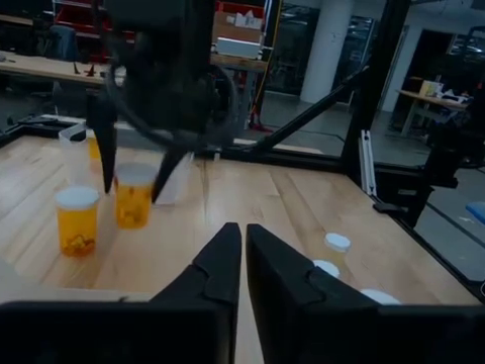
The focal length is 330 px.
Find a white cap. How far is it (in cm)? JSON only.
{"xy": [77, 197], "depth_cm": 35.2}
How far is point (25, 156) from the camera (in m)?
0.610
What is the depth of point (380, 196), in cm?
80.4
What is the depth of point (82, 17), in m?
3.687
